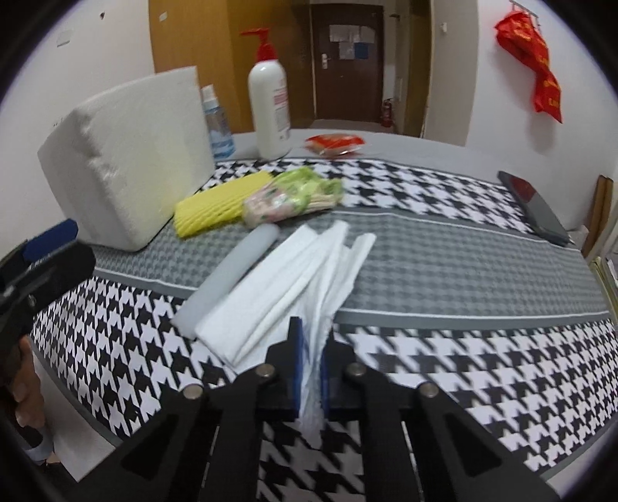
What's the distance to point column 304, row 97 from the camera position? Answer in a sentence.
Measured from the camera, point column 304, row 97 is 2.503 m away.
distance from camera to point column 418, row 241? Answer in a sentence.
Relative to the camera, point column 418, row 241 sits at a depth of 0.184 m.
Point column 364, row 337 or point column 159, row 224, which one's closer? Answer in a sentence.
Between point column 159, row 224 and point column 364, row 337, the lens is nearest to point column 364, row 337.
